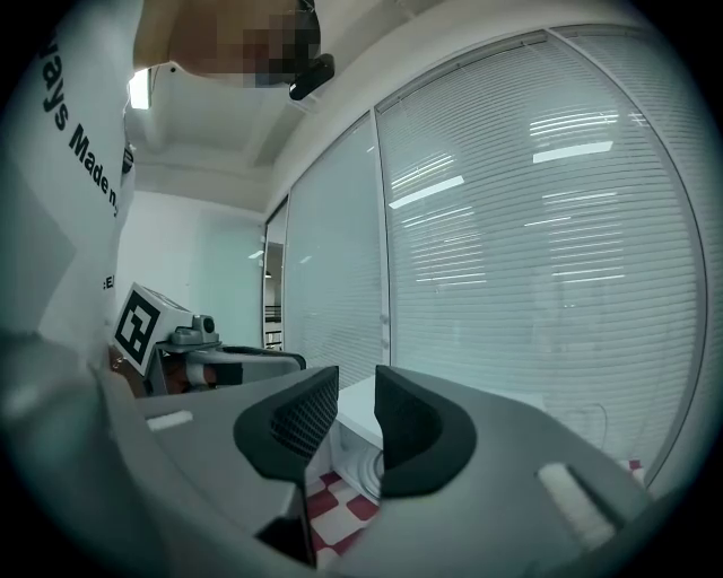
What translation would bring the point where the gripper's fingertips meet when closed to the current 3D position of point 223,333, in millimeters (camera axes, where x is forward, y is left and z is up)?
(1879, 1960, -628)

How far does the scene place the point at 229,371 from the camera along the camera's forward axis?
110mm

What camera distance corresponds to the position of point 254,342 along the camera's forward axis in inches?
89.96

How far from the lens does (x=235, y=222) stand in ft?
7.10

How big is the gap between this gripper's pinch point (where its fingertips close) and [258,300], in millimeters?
2780

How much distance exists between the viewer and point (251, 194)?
7.606ft

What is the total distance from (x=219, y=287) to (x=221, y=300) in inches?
7.67

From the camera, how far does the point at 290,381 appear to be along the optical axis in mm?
80

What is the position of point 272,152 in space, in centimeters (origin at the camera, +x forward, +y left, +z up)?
(224.2, 149.1, 223.0)

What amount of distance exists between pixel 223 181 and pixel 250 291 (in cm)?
184.5

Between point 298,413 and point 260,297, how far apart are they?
9.190 feet

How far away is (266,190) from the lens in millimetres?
2479

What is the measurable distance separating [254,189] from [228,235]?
3.024 ft

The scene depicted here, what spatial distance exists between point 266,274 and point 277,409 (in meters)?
2.77

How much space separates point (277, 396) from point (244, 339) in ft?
9.24

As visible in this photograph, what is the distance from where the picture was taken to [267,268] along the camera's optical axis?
7.929 feet

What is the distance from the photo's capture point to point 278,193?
1.93 meters

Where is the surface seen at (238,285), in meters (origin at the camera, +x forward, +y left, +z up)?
(2.197, 1.806, 0.010)

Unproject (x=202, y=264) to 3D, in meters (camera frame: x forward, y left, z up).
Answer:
(1.850, 2.202, 0.291)

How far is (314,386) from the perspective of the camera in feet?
0.26
